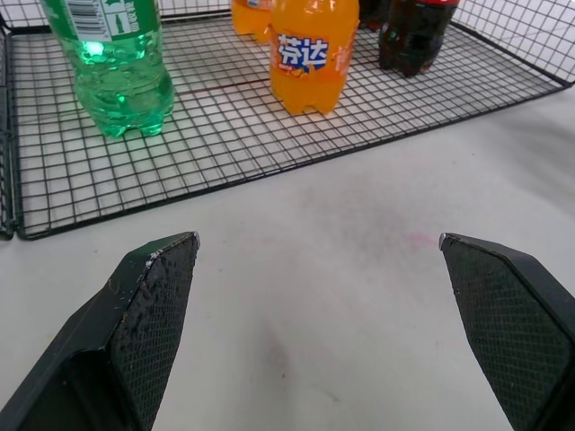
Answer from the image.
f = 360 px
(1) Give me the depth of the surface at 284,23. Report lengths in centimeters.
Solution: Roughly 24.3cm
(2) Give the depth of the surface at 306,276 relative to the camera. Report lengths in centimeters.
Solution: Roughly 20.1cm
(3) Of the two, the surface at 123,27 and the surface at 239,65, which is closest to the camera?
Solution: The surface at 123,27
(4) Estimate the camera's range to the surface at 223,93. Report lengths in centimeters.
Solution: Roughly 31.6cm
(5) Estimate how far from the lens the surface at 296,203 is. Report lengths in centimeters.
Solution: Roughly 23.7cm
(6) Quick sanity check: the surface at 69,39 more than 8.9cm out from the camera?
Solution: Yes
